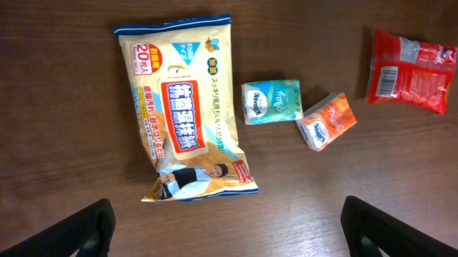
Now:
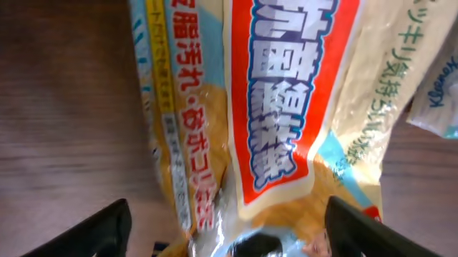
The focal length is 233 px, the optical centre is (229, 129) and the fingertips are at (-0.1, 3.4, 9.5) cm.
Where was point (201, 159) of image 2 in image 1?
[156, 132]
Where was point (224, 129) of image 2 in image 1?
[163, 125]
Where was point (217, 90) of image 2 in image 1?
[160, 112]
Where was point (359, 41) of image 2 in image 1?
[202, 94]
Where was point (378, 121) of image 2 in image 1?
[218, 118]
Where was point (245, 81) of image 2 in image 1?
[170, 111]
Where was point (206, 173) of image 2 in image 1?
[158, 137]
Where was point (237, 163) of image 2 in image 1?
[171, 137]
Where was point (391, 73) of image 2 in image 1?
[215, 101]
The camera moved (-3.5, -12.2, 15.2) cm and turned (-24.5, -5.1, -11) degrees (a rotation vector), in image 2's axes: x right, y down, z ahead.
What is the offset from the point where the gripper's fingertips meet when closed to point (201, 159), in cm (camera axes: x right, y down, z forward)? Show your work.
Same point in image 1: (156, 132)
Lens distortion: small
With the camera's turn undone = (156, 132) rotated by (24.5, 5.1, 11) degrees = (183, 14)
Parallax in y = 14 - 159 = -145 px
Pixels from centre = 14 - 129 = -115 px
Depth = (focal length * move down - pixels from centre * move ahead) / parallax = (233 * (-12.2) - (-115) * 15.2) / (-145) = (-2842.6 - (-1748)) / (-145) = -1094.6 / (-145) = 7.5 cm
Right of the camera = (x - centre x) * depth / focal length = (201 - 229) * 7.5 / 233 = -0.9 cm
Down from the camera = (y - centre y) * depth / focal length = (159 - 129) * 7.5 / 233 = 1.0 cm
Offset = (right, down, depth) - fingertips = (-0.9, 1.0, 7.5) - (-0.1, 3.4, 9.5) = (-0.8, -2.4, -2.0) cm
Between the fingers? no
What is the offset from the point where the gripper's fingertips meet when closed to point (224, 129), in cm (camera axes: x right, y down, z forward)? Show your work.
Same point in image 1: (163, 125)
Lens distortion: small
With the camera's turn undone = (163, 125) rotated by (24.5, 5.1, 11) degrees = (191, 7)
Parallax in y = 7 - 129 = -122 px
Pixels from centre = 7 - 129 = -122 px
Depth = (focal length * move down - pixels from centre * move ahead) / parallax = (233 * (-12.2) - (-122) * 15.2) / (-122) = (-2842.6 - (-1854.4)) / (-122) = -988.2 / (-122) = 8.1 cm
Right of the camera = (x - centre x) * depth / focal length = (224 - 229) * 8.1 / 233 = -0.2 cm
Down from the camera = (y - centre y) * depth / focal length = (129 - 129) * 8.1 / 233 = 0.0 cm
Offset = (right, down, depth) - fingertips = (-0.2, 0.0, 8.1) - (-0.1, 3.4, 9.5) = (-0.1, -3.4, -1.4) cm
Between the fingers? no
